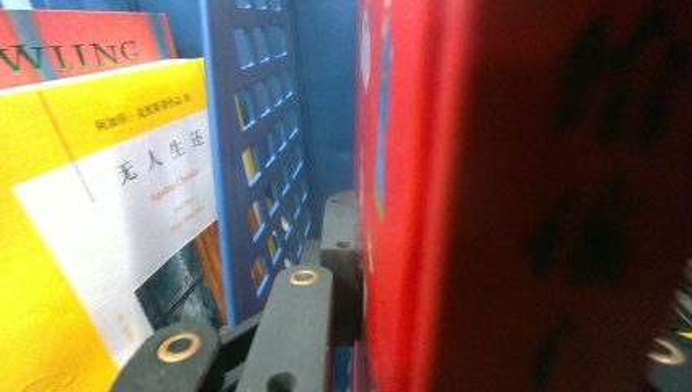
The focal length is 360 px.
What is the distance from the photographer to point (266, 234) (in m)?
0.131

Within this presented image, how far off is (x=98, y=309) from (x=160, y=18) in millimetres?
129

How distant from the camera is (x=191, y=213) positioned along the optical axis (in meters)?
0.146

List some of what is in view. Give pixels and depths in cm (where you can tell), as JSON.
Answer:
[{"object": "blue perforated divider", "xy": [253, 147], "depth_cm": 12.6}, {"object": "yellow-and-white book", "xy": [100, 214], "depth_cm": 10.8}, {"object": "red book", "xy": [524, 196]}]

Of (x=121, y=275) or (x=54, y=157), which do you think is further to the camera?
(x=121, y=275)

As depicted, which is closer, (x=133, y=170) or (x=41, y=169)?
(x=41, y=169)

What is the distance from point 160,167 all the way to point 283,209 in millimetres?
51

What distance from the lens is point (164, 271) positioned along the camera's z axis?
133 millimetres

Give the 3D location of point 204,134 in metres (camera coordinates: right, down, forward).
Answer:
(-0.060, -0.027, 0.152)

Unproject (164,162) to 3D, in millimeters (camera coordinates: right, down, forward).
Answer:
(-67, -13, 131)

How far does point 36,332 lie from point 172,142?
2.84 inches

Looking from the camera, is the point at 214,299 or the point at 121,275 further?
the point at 214,299

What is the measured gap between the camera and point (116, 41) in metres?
0.137

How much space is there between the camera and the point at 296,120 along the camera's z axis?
0.586 ft

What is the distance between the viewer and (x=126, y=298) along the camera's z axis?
0.117 meters

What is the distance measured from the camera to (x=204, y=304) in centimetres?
15.6

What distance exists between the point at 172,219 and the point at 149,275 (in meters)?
0.022

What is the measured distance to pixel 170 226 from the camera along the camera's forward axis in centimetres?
13.6
